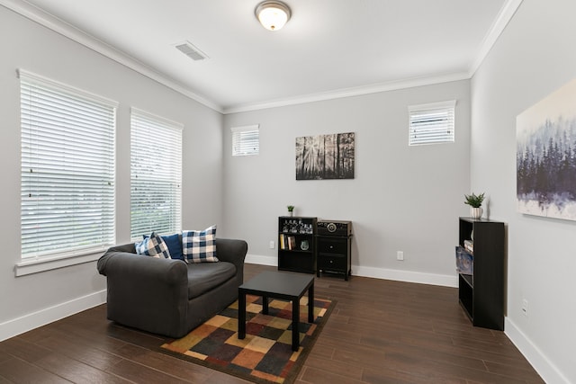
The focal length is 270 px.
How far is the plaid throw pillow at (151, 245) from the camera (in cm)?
277.3
